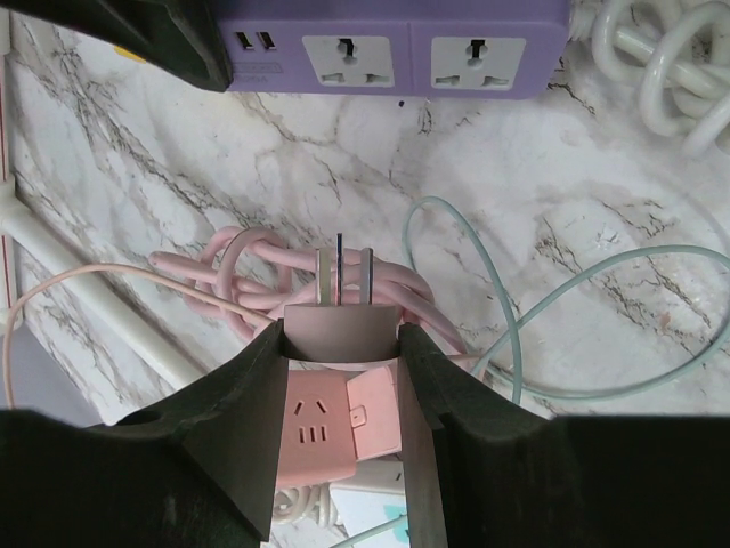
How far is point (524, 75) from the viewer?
17.0 cm

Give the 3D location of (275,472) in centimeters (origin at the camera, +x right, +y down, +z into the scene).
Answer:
(-2.2, 4.6, 10.7)

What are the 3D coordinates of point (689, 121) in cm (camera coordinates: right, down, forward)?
(12.2, -6.0, 16.7)

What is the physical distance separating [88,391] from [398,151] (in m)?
0.54

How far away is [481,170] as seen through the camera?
0.23 metres

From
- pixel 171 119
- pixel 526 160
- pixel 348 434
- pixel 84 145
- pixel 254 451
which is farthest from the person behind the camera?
pixel 84 145

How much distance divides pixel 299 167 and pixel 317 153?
1.7 cm

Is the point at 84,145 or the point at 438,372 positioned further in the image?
the point at 84,145

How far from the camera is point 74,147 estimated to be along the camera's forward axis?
1.276ft

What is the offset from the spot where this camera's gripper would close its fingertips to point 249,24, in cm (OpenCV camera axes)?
(-3.5, -10.7, 0.4)

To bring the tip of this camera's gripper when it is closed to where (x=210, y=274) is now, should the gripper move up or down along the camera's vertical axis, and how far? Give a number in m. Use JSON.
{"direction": "up", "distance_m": 0.021}

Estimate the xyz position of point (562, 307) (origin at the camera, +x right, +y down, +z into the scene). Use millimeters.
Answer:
(104, 15, 238)

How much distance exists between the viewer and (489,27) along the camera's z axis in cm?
14.6

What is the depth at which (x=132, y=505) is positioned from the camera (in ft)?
0.16

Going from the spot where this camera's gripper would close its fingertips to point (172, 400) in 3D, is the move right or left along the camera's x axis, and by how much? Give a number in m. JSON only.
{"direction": "left", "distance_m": 0.031}

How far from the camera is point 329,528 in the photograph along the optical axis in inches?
16.55

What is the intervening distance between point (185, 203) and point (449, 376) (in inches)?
12.13

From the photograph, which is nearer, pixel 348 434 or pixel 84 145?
pixel 348 434

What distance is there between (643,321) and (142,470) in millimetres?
236

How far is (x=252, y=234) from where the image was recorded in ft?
0.74

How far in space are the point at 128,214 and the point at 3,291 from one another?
27.2cm

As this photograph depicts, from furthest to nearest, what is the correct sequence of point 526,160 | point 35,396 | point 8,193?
point 35,396
point 8,193
point 526,160

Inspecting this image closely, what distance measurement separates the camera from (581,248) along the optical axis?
0.22m

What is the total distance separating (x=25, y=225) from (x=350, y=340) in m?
0.47

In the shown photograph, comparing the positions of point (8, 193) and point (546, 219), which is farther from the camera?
point (8, 193)

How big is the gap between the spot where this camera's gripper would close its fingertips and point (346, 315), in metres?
0.03

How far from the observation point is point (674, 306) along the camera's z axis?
0.694 ft
